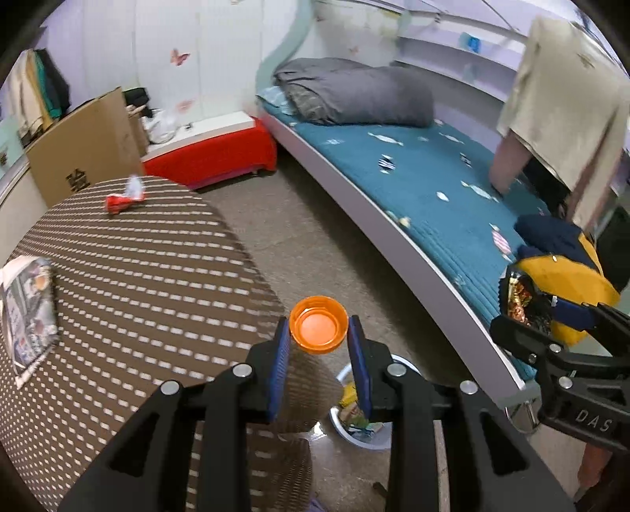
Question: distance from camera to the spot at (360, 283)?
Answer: The depth of the spot at (360, 283) is 39.7 inches.

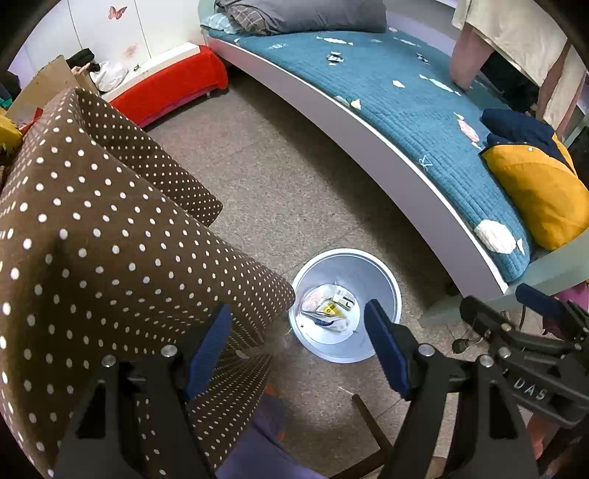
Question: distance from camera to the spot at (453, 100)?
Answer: The depth of the spot at (453, 100) is 20.2 inches.

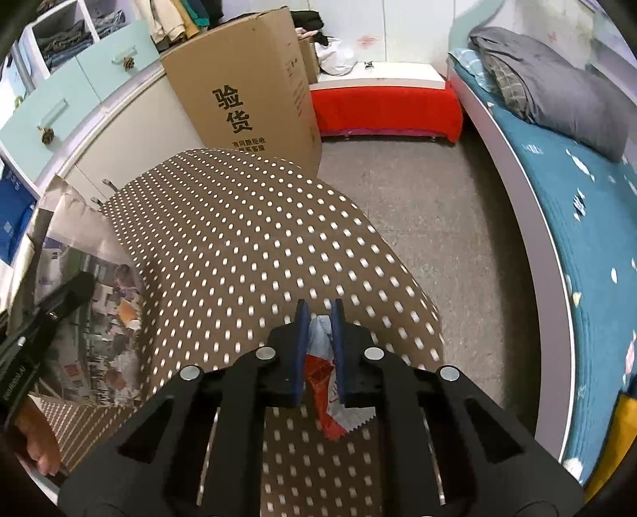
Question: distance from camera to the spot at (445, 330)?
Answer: The depth of the spot at (445, 330) is 28.9 inches.

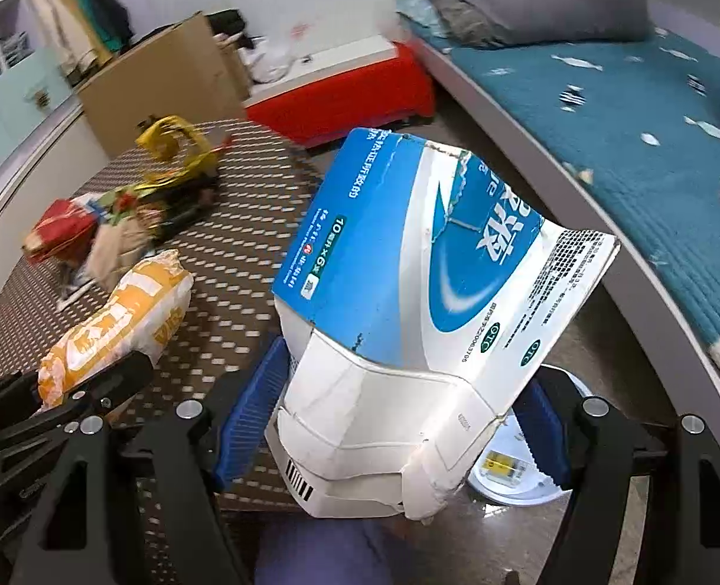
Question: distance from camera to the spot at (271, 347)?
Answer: The depth of the spot at (271, 347) is 4.4 inches.

